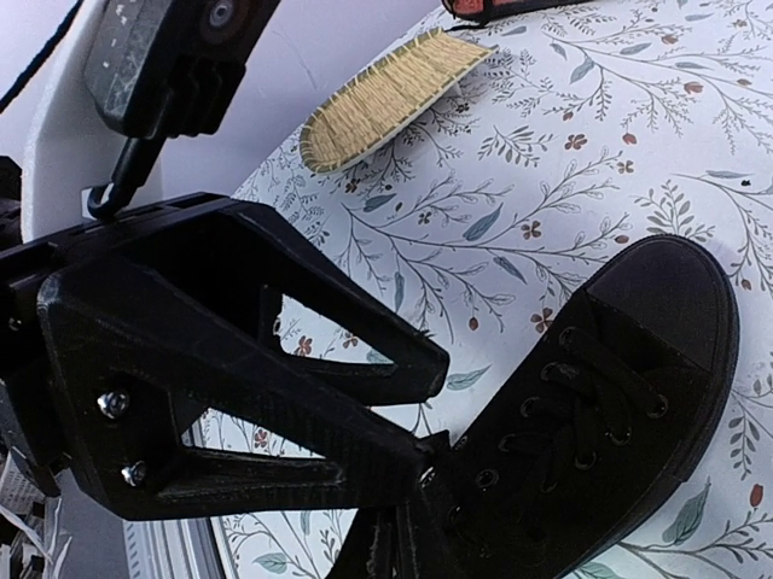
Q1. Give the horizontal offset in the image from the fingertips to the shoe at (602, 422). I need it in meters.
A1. In the left-right direction, the shoe at (602, 422) is displaced from the claw by 0.076 meters right.

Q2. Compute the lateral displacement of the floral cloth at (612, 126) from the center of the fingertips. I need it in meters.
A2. To be in line with the floral cloth at (612, 126), the fingertips should slide 0.155 meters right.

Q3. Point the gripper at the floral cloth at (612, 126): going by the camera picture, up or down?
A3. Per the wrist feed, pointing the jaws at the floral cloth at (612, 126) needs a move up.

